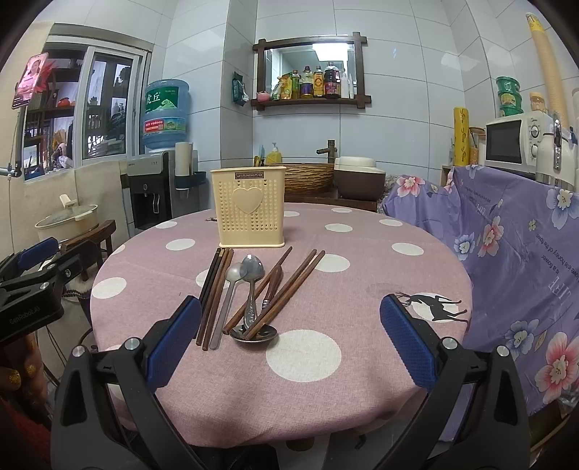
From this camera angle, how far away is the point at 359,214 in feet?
2.322

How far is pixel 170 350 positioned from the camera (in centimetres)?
7.0

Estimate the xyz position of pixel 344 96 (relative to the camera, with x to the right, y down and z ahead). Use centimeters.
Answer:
(32.6, -82.8, 113.4)

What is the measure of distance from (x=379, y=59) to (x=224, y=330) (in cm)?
163.1

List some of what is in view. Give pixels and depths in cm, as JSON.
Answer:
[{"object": "cream holder", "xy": [250, 209], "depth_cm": 41.9}, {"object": "worktop", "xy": [362, 289], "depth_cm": 29.8}]

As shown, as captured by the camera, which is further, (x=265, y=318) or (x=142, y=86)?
(x=142, y=86)

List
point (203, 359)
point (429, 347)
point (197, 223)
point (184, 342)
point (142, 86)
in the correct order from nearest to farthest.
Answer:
point (429, 347) < point (184, 342) < point (203, 359) < point (197, 223) < point (142, 86)

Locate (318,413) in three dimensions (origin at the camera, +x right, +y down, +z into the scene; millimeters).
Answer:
(21, 137, 128)

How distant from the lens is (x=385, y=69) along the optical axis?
3.456 ft

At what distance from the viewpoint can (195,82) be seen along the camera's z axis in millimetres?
1004

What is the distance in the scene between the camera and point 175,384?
0.467 feet

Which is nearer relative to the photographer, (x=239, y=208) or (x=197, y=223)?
(x=239, y=208)

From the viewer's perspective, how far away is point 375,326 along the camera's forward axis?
0.223 metres

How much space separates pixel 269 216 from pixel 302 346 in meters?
0.273

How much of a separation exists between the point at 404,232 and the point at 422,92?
3.900ft

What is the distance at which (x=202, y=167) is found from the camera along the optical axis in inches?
46.04

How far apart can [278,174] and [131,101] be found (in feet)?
4.154

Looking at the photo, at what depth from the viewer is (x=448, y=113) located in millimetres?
1029
